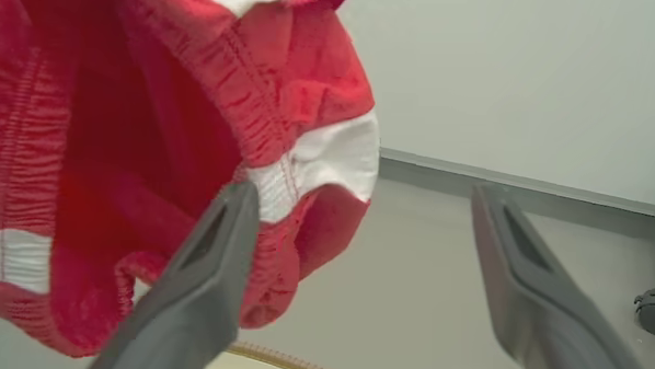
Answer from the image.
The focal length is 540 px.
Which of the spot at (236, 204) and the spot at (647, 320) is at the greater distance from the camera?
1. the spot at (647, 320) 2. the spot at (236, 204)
1
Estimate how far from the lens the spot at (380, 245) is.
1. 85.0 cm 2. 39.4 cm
1
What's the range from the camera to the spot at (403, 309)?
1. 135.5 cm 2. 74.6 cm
2
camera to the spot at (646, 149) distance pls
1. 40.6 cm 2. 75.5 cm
2
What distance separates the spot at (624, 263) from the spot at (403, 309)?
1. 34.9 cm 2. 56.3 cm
1
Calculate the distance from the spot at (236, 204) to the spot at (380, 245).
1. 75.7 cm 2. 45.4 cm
1
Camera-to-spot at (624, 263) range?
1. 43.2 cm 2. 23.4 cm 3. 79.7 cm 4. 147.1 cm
3
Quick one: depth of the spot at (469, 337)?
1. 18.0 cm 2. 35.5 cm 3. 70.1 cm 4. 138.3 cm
3
